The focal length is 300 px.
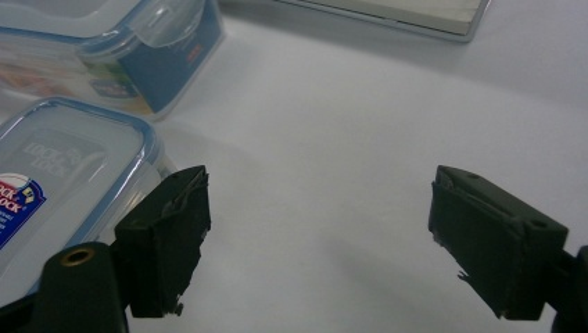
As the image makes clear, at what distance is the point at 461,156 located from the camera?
0.172m

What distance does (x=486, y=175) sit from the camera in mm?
164

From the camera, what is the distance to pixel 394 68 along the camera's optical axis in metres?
0.216

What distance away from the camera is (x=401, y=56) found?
22.2 cm

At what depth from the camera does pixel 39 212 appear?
12.1cm

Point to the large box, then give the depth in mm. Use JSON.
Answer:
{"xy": [118, 47], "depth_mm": 171}

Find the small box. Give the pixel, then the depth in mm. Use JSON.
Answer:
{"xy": [63, 188], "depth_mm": 127}

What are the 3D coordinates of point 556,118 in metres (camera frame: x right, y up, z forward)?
(0.156, 0.028, 0.177)

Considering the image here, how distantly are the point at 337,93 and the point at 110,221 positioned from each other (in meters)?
0.155

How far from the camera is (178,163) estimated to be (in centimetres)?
19.4

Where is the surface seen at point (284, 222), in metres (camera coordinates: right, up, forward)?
(-0.005, -0.030, 0.163)

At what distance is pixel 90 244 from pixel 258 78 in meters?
0.185

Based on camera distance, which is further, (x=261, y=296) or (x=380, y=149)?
(x=380, y=149)

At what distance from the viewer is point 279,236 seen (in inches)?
6.25

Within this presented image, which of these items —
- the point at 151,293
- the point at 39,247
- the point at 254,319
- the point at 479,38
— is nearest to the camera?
the point at 151,293

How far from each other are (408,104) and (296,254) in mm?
121

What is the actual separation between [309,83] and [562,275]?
183 mm

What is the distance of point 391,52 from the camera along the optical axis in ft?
0.740

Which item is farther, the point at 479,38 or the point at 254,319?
the point at 479,38
